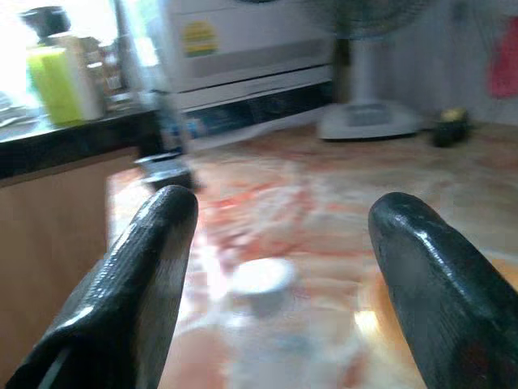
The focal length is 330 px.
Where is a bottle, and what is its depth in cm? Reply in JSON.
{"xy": [263, 361], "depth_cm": 28.0}
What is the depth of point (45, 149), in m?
0.929
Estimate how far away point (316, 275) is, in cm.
37.2
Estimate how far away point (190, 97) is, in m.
1.000
